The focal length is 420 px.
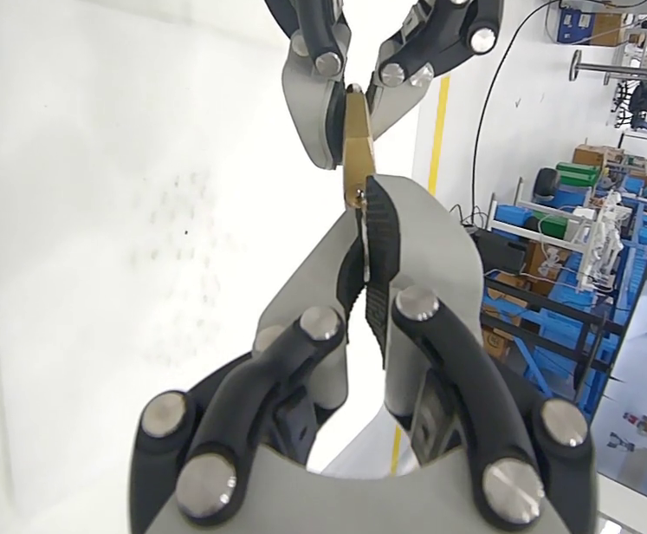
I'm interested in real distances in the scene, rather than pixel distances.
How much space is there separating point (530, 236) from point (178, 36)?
2807 millimetres

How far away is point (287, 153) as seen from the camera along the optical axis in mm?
334

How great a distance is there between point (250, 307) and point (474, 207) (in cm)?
262.3

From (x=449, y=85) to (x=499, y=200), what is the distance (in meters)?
1.441

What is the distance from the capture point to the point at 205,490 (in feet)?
0.216

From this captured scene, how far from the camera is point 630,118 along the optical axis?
18.633 ft

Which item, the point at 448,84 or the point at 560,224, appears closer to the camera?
the point at 448,84

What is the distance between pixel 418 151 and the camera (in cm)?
193.0

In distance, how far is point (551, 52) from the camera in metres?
2.965

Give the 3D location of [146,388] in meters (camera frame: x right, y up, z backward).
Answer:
(-0.127, -0.087, -0.315)

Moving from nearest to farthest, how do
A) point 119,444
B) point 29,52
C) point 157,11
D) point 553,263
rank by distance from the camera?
point 29,52 < point 157,11 < point 119,444 < point 553,263

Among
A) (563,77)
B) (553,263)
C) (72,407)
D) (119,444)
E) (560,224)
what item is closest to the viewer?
(72,407)

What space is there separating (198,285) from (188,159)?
9.5 centimetres

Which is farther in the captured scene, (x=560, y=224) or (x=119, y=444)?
(x=560, y=224)

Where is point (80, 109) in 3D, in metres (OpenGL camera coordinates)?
(-0.129, 0.083, -0.212)

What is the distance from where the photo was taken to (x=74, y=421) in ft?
0.926

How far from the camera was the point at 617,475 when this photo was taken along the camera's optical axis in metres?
2.003

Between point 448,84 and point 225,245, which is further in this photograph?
point 448,84

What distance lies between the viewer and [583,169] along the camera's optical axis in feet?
12.951

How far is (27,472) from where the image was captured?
27.2 cm

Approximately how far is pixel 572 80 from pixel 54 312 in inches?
188.65

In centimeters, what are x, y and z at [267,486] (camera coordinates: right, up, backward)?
(-0.8, -3.3, -6.8)

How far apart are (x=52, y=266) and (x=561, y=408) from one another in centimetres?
25.2
